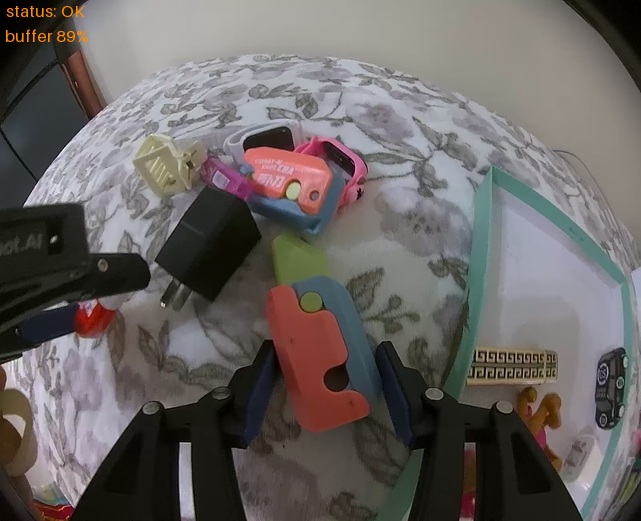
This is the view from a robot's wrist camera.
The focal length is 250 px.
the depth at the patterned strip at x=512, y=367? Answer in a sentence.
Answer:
From the lens, the patterned strip at x=512, y=367 is about 10.1 centimeters away.
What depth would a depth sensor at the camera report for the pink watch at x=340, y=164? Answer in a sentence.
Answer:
In this image, the depth of the pink watch at x=340, y=164 is roughly 16.7 centimeters.
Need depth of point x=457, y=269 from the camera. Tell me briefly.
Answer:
Point x=457, y=269 has a depth from the camera of 14.3 centimeters.
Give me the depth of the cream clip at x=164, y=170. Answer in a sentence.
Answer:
From the viewpoint of this photo, the cream clip at x=164, y=170 is 14.4 centimeters away.
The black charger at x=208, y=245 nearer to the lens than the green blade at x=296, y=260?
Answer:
Yes.
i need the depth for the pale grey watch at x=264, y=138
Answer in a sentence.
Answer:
Measured from the camera, the pale grey watch at x=264, y=138 is 15.1 centimeters away.
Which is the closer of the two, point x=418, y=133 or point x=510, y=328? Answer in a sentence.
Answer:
In the comparison between point x=418, y=133 and point x=510, y=328, the closer to the camera is point x=510, y=328.
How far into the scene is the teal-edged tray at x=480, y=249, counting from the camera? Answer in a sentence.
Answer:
Measured from the camera, the teal-edged tray at x=480, y=249 is 12.5 centimeters away.
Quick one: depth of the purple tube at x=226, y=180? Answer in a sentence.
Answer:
The range from the camera to the purple tube at x=226, y=180 is 13.4 centimeters.
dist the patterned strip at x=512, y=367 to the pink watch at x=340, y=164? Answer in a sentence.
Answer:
The segment joining the patterned strip at x=512, y=367 and the pink watch at x=340, y=164 has a length of 17.5 centimeters.
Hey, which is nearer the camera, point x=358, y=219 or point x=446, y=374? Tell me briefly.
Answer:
Depth-wise, of point x=358, y=219 and point x=446, y=374, the nearer is point x=446, y=374.
